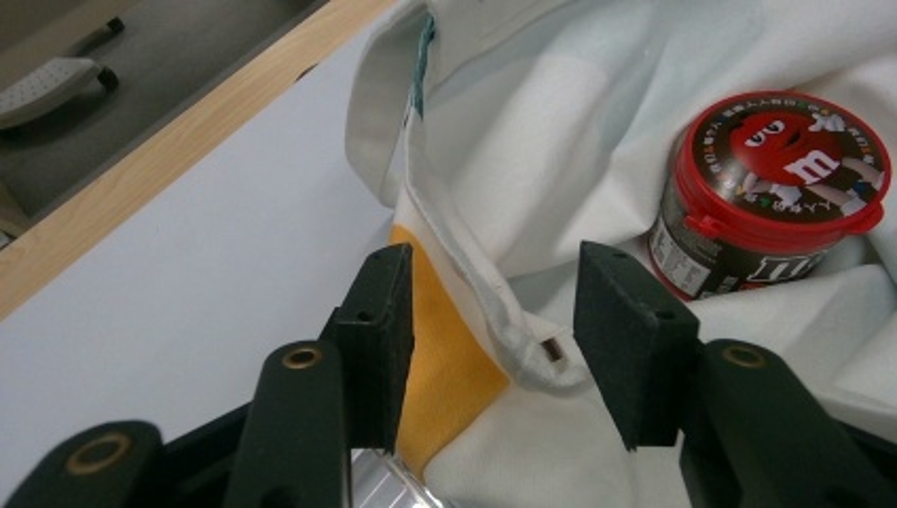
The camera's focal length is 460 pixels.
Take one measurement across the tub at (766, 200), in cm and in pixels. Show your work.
Physical size ~ 7.3 cm
Opposite edges: (747, 93), (785, 280)
Size in pixels = sqrt((785 - 747)**2 + (280 - 93)**2) = 191 px
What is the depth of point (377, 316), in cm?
7.4
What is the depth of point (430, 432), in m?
0.134
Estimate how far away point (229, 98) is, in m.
0.390
